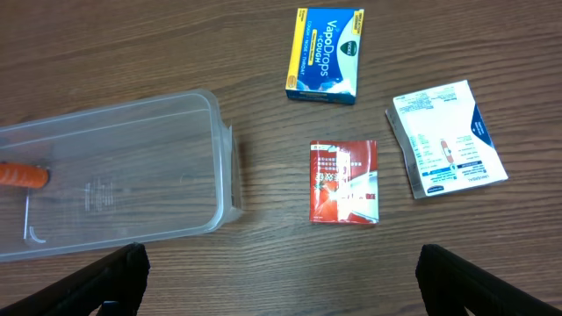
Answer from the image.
### How much reach is still needed along the approach axis to get level with the red box at pixel column 342, row 181?
About 18.8 cm.

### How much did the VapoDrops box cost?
Can't tell from the photo

### Would moving the gripper 10 cm in its pointing direction leave it still before the blue box at pixel column 325, row 54?
Yes.

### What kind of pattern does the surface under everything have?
Brown wood grain

### How far is the red box at pixel column 342, row 181 displaced sideways from the gripper fingers?
6.6 cm right.

### wrist camera vertical offset from the tool axis to the blue box at pixel column 325, row 54
4.2 cm up.

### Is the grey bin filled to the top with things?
No, it's mostly empty

